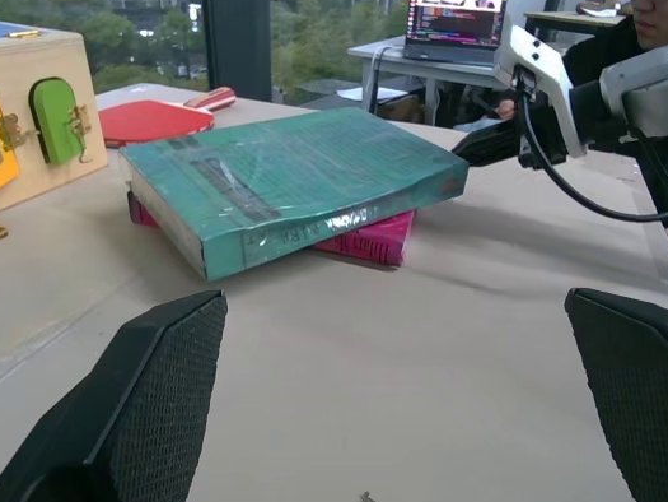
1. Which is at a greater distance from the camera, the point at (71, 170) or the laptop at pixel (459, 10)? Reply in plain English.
Of the two, the point at (71, 170) and the laptop at pixel (459, 10), the farther is the laptop at pixel (459, 10).
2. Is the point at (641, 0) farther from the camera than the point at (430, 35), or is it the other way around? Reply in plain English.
Between the point at (641, 0) and the point at (430, 35), the more distant from the lens is the point at (430, 35).
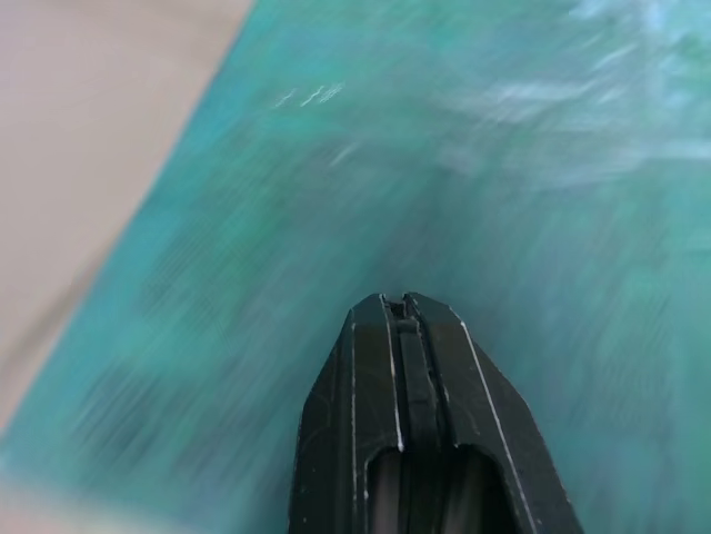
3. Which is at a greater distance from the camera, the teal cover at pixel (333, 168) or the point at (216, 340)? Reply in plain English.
Of the two, the teal cover at pixel (333, 168) and the point at (216, 340), the farther is the teal cover at pixel (333, 168).
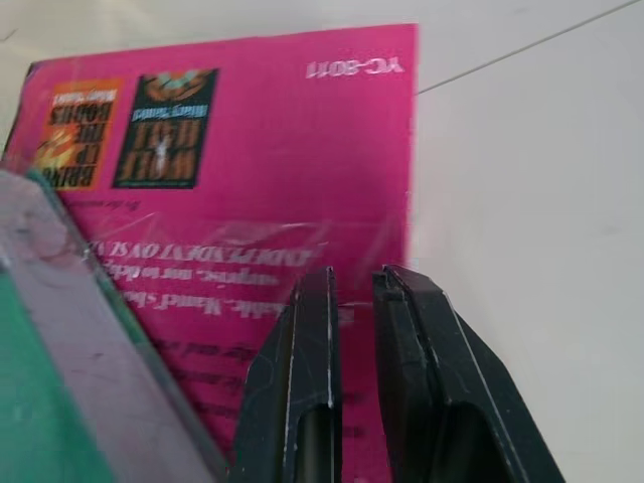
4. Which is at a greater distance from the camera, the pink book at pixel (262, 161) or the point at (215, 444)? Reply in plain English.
Of the two, the pink book at pixel (262, 161) and the point at (215, 444), the farther is the pink book at pixel (262, 161).
